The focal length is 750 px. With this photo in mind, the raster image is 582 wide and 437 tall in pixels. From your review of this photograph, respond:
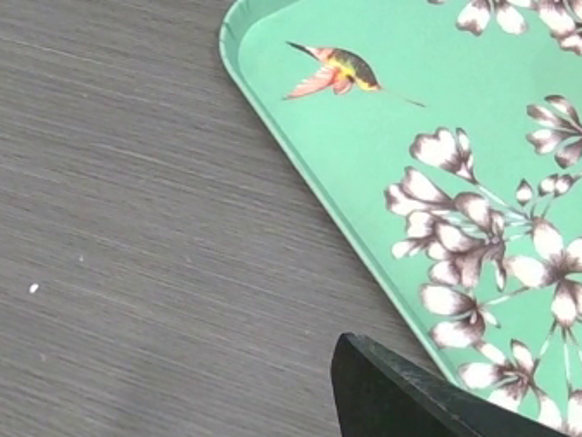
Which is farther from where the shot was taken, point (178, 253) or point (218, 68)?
point (218, 68)

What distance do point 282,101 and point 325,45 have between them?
0.046 meters

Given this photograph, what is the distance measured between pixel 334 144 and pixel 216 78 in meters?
0.078

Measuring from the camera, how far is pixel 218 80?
437mm

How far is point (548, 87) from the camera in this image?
0.453 m

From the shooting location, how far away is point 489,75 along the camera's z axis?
0.453 m

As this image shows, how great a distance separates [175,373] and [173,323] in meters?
0.026

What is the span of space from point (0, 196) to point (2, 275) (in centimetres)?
4.7

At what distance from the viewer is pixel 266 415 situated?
35.8cm

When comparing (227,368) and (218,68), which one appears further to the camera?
(218,68)

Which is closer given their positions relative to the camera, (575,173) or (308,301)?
(308,301)

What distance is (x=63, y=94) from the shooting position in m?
0.421

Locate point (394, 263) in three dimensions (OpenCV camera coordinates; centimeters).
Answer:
(5.0, 2.3, 39.6)

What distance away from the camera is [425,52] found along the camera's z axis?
45.5cm

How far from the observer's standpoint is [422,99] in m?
0.441

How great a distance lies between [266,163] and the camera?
1.369 feet

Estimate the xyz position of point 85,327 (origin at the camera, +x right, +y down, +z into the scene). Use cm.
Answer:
(-10.3, 5.5, 36.4)

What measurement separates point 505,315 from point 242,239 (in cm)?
13.4

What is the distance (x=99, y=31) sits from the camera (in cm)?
44.2

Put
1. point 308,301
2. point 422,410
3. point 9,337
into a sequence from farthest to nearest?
point 308,301
point 9,337
point 422,410

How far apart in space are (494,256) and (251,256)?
12.2 centimetres

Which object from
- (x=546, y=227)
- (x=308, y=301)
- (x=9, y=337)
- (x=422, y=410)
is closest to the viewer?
(x=422, y=410)

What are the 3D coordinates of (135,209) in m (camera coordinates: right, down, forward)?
(-0.084, -0.005, 0.395)
